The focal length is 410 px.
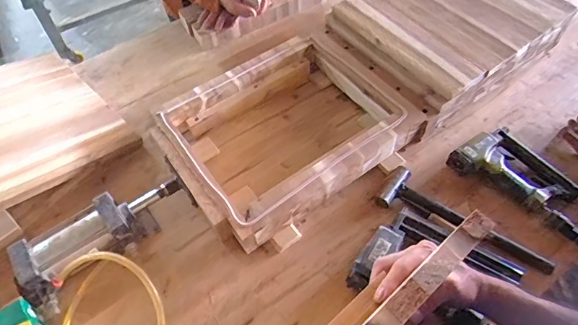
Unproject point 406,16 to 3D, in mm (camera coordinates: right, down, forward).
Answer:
(258, -320, 894)

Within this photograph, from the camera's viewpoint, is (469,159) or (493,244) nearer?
(493,244)

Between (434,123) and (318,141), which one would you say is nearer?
(434,123)

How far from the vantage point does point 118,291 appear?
2.256 ft

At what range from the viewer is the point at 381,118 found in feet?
2.66

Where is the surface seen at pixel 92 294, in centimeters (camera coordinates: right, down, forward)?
(-32.4, 21.8, 67.2)

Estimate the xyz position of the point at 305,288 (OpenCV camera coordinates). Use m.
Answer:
(0.027, 0.209, 0.674)

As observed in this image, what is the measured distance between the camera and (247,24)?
104.2 cm

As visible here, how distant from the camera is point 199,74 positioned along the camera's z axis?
40.00 inches

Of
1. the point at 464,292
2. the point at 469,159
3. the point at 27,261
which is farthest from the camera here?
the point at 469,159

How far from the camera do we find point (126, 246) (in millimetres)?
682

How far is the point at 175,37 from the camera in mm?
1078

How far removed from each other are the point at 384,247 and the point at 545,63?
21.14 inches

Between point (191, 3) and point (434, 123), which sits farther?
point (191, 3)

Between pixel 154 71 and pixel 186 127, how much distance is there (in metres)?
0.26

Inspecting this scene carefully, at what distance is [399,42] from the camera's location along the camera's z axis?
2.755 feet

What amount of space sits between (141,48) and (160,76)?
0.11m

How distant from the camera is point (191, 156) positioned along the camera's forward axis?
746 mm

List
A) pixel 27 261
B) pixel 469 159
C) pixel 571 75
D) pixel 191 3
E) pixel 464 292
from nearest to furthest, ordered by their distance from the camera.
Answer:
pixel 464 292
pixel 27 261
pixel 469 159
pixel 571 75
pixel 191 3

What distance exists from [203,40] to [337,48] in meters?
0.36

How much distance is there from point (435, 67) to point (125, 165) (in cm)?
65.0

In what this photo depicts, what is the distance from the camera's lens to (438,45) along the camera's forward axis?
822 mm

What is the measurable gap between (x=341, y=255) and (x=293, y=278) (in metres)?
0.09
